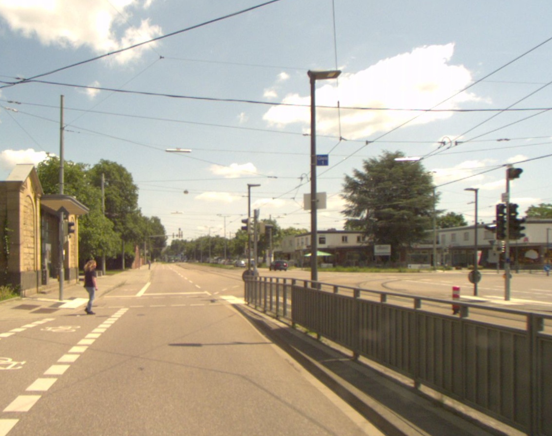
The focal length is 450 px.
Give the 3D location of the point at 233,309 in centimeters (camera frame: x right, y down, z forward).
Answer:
(-107, 219, 1065)

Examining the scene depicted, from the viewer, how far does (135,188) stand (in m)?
55.0

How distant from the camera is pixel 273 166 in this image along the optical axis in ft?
74.9

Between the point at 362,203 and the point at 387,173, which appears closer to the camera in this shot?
the point at 387,173

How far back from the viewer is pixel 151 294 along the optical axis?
20757 millimetres

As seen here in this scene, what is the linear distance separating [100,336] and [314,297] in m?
4.38

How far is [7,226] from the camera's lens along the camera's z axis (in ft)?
49.2

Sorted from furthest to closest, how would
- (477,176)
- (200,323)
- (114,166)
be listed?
(114,166) → (477,176) → (200,323)

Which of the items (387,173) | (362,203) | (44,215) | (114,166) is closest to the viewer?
(44,215)

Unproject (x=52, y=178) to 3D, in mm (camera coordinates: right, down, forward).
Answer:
(-16447, -3083, 30429)

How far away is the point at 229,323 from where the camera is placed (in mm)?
8486

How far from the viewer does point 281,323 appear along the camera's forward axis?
8028mm

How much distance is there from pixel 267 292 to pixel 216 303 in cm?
146

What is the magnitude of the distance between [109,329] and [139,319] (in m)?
2.34

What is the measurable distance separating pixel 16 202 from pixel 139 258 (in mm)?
62071

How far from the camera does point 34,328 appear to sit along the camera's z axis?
9284mm

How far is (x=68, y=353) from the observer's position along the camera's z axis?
22.4 feet

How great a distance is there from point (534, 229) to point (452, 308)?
66.8 meters

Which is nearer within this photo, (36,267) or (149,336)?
(149,336)

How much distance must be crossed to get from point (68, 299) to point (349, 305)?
14071mm

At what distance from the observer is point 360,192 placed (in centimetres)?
7677

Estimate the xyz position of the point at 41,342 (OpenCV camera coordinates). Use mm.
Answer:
(-4471, 2352, 7584)

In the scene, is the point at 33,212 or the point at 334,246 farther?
the point at 334,246
